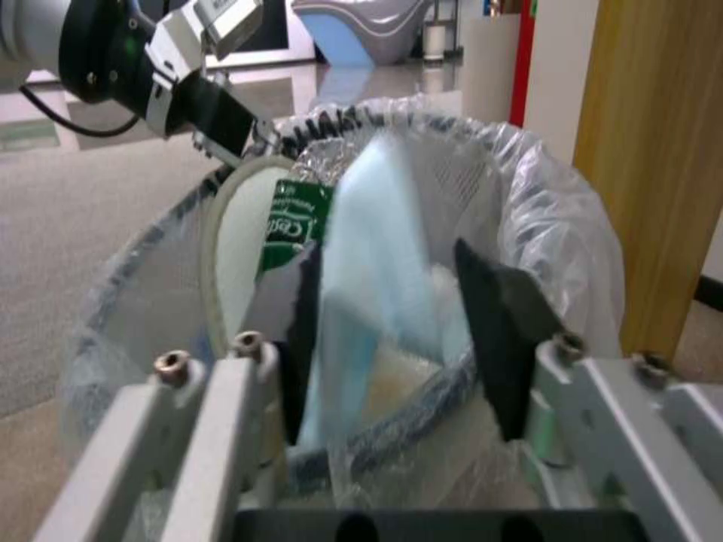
Need depth of the spot at pixel <646, 337> from the camera.
I'd estimate 20.6 inches.

The spot at pixel <633, 213> or the spot at pixel <571, 51>, farther from camera?
It's the spot at pixel <571, 51>.

What's the depth of the spot at pixel <535, 95> in this frame?
It's 38.0 inches away.

I want to know how far the spot at pixel <535, 95> is from the spot at pixel <549, 22>.
Approximately 5.2 inches.

How far away from the viewer does the spot at pixel <22, 352> sit?
Its depth is about 32.5 inches.

